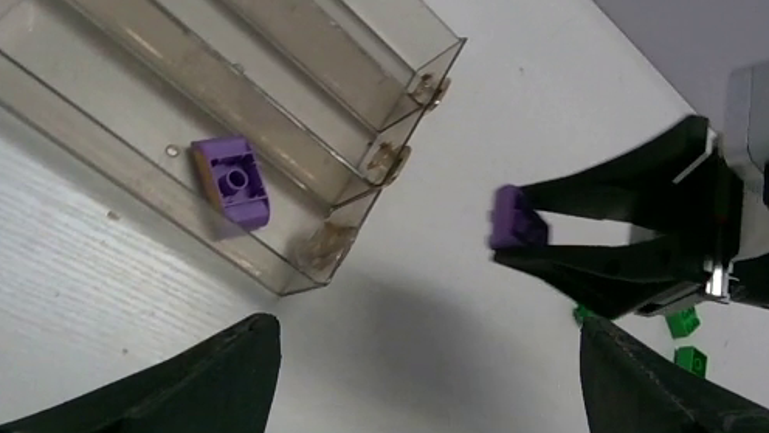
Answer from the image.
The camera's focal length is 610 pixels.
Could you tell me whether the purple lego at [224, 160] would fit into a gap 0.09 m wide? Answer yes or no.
yes
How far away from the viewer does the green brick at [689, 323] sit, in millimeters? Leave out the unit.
696
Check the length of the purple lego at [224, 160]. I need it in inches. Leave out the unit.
2.4
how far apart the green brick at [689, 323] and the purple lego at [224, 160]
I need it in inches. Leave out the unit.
21.2
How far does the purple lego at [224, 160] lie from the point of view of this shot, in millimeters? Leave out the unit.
385
